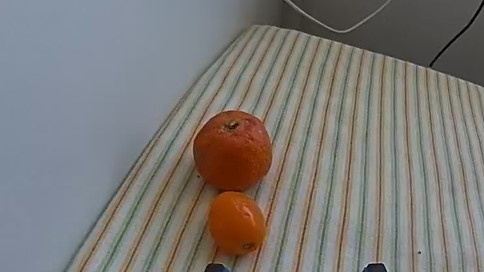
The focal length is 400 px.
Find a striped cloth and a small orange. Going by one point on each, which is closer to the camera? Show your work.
Striped cloth: pixel (435, 160), depth ~ 24.1 cm
Small orange: pixel (237, 221), depth ~ 16.5 cm
Compare the depths: 16.5 < 24.1
Answer: small orange
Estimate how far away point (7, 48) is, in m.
0.09
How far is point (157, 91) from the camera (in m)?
0.21
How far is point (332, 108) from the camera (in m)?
0.26
